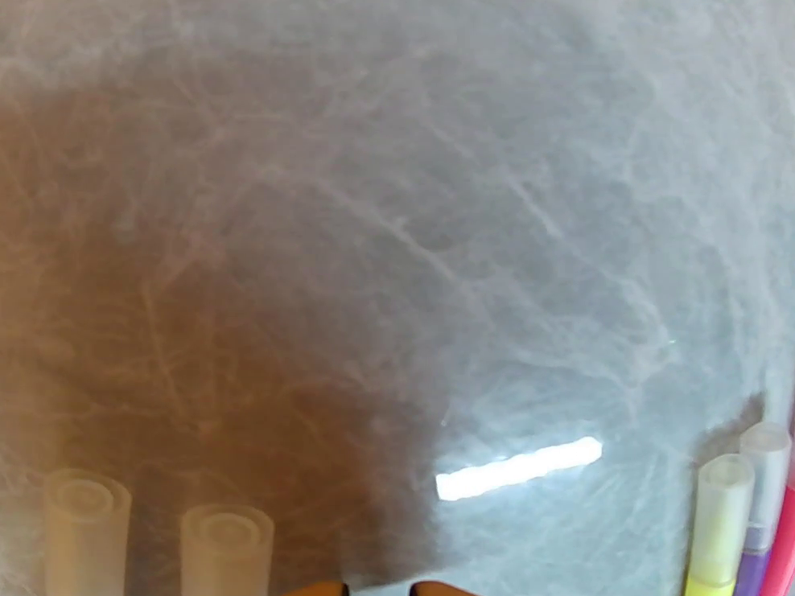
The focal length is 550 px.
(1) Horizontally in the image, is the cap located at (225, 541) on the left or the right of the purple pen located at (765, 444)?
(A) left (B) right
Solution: A
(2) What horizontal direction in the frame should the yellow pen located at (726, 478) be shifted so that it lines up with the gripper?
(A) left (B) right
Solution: A
